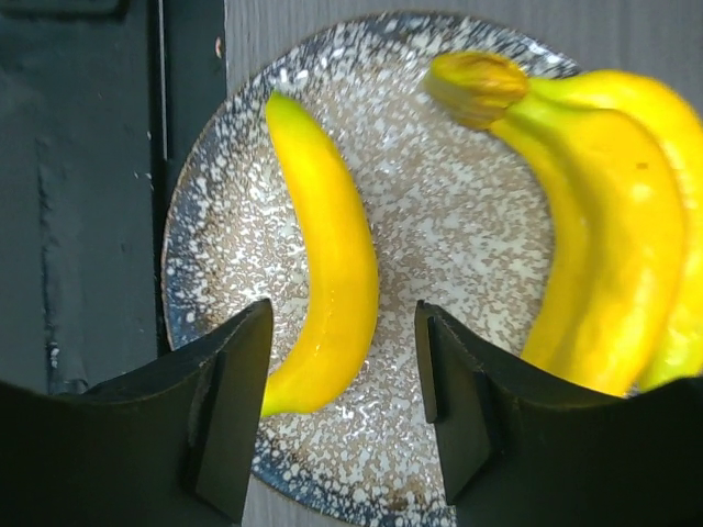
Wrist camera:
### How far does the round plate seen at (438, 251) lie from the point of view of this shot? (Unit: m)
0.235 metres.

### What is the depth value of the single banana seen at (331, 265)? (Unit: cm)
19.9 centimetres.

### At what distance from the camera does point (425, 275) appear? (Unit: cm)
23.5 centimetres.

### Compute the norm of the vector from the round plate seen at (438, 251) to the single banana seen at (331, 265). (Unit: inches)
2.7 inches.

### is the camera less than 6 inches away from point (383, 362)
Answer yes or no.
No.

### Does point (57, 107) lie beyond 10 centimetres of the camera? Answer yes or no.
Yes.

